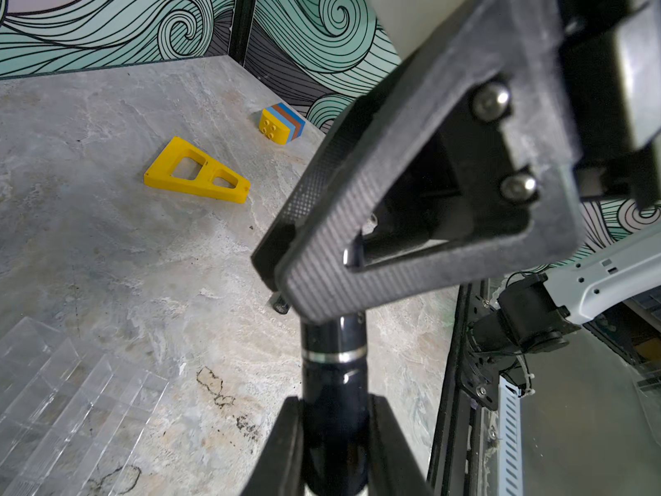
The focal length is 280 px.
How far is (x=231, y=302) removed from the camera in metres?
0.335

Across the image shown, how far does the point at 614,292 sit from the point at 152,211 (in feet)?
1.847

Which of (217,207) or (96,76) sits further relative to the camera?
(96,76)

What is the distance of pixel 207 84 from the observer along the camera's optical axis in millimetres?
572

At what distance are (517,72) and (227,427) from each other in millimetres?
315

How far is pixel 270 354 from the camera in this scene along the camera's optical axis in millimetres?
320

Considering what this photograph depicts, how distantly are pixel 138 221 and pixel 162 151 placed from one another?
114mm

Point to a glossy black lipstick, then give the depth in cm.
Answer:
(331, 356), 7.7 cm

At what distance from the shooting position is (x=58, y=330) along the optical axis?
25.4 centimetres

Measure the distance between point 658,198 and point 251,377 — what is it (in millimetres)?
317

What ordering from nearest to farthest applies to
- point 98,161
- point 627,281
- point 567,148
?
point 567,148 → point 627,281 → point 98,161

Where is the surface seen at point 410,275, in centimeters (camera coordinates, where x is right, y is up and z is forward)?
(2.0, -0.7, 6.9)

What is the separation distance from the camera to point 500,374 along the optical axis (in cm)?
45.6

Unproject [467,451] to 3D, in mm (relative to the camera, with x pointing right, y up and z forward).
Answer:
(182, -252, 360)

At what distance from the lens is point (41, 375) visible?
0.762 ft

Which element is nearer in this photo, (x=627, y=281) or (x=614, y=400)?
(x=627, y=281)

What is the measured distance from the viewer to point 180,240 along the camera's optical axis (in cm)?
35.4

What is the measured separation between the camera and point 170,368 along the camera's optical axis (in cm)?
27.2
